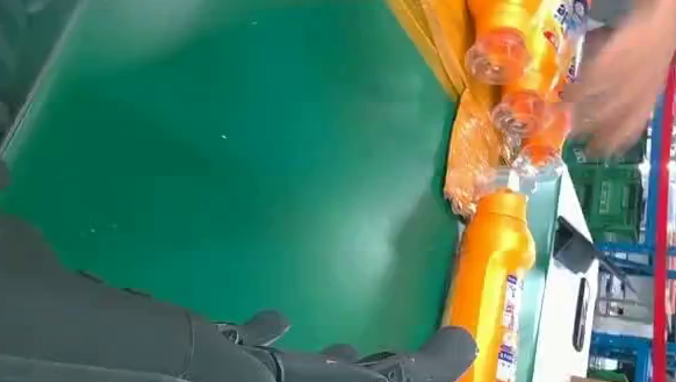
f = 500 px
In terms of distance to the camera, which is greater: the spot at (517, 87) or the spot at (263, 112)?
the spot at (517, 87)
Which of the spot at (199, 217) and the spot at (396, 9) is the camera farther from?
the spot at (396, 9)
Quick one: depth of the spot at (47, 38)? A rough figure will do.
approx. 197 millimeters
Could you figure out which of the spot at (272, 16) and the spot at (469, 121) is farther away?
the spot at (469, 121)
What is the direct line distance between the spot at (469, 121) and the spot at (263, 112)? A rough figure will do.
approx. 304 millimeters
